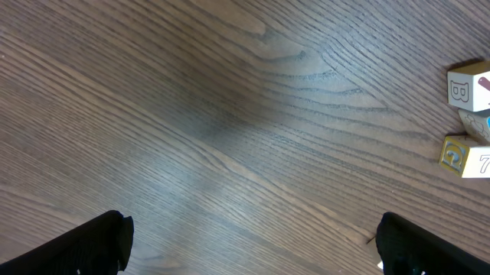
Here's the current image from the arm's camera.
What does the arm have to do, in the gripper's frame, to bring its fingertips to the cube located at <468, 79> (cm)? Roughly is fine.
right by 17, up by 3, forward by 12
